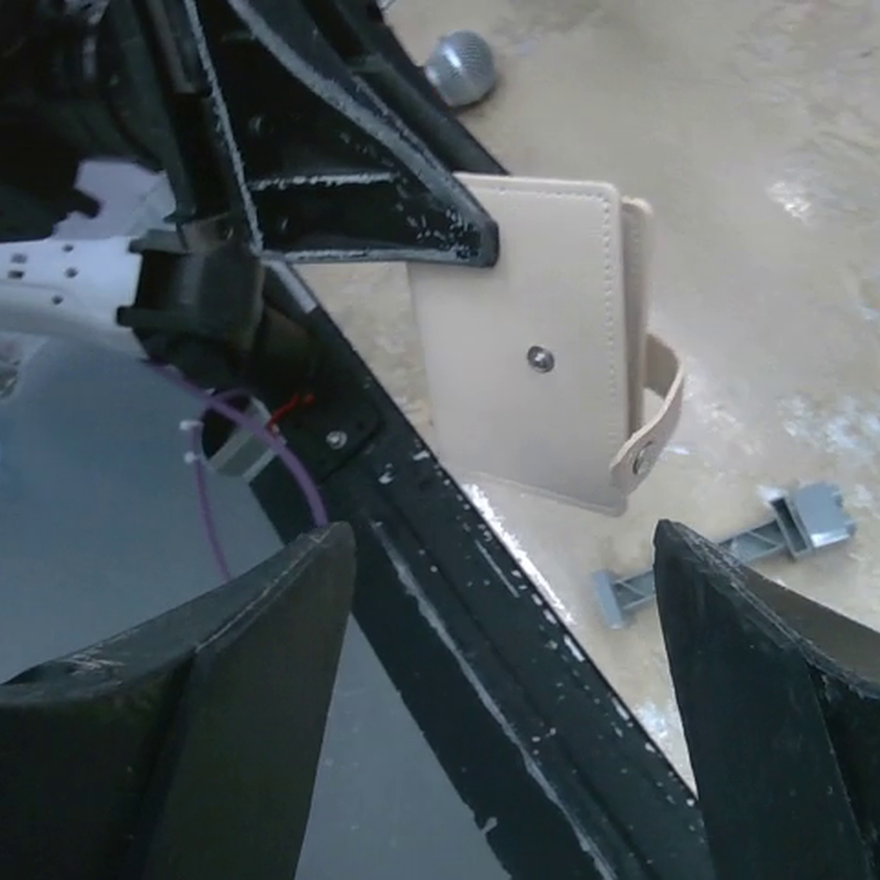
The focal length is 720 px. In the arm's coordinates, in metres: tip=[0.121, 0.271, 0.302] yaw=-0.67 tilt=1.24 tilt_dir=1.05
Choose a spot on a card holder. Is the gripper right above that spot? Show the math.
Card holder: pixel (541, 356)
Where the gripper would land: (710, 638)
Gap right in the picture ~ -0.006 m
Gap up in the picture ~ 0.061 m
Picture right, in the arm's axes = (cos(yaw), sin(yaw)) = (cos(-0.67), sin(-0.67)) = (0.784, -0.621)
Picture up, in the arm's axes = (-sin(yaw), cos(yaw)) = (0.621, 0.784)
Move = gap right * picture right + gap up * picture up = -0.006 * (0.784, -0.621) + 0.061 * (0.621, 0.784) = (0.033, 0.052) m
New position = tip + move = (0.121, 0.271) + (0.033, 0.052) = (0.154, 0.323) m
Length of the move = sqrt(0.033**2 + 0.052**2) = 0.062 m
Lined up (within 0.02 m)? 0.062 >= 0.02, so no
